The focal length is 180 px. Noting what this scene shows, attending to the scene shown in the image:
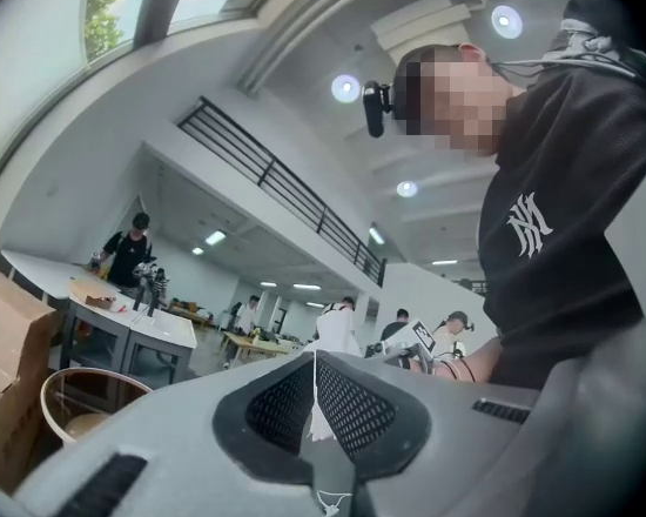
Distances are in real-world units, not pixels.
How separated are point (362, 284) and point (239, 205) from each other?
11.833 ft

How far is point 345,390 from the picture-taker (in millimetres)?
79

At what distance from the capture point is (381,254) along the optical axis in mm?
6151

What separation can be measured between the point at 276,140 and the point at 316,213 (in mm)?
1759

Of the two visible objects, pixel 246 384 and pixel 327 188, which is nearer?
pixel 246 384

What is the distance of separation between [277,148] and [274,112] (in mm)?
959

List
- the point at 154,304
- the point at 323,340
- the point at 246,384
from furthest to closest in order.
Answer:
the point at 154,304, the point at 323,340, the point at 246,384

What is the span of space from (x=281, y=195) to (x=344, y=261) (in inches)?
81.36

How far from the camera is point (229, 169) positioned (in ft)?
7.47

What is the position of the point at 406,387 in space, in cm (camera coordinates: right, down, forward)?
(3.9, 5.7, 6.6)

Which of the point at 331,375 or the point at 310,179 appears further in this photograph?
the point at 310,179

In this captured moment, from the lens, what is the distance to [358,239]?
16.478ft

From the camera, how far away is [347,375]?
3.20 inches

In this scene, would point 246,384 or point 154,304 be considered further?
point 154,304

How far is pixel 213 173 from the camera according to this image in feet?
6.93

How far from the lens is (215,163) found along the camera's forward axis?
2.12 m

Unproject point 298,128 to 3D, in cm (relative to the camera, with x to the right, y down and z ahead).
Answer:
(-50.9, -302.5, 359.9)

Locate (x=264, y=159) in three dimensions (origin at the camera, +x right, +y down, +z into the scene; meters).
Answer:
(-1.058, -1.873, 2.984)

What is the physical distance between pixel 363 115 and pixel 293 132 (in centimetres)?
159.9

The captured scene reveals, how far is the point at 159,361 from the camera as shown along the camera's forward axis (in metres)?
0.95

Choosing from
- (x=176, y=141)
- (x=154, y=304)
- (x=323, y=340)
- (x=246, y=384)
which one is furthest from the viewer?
(x=176, y=141)

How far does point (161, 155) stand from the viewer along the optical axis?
162.8cm

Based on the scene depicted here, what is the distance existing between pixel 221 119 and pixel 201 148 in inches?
36.15
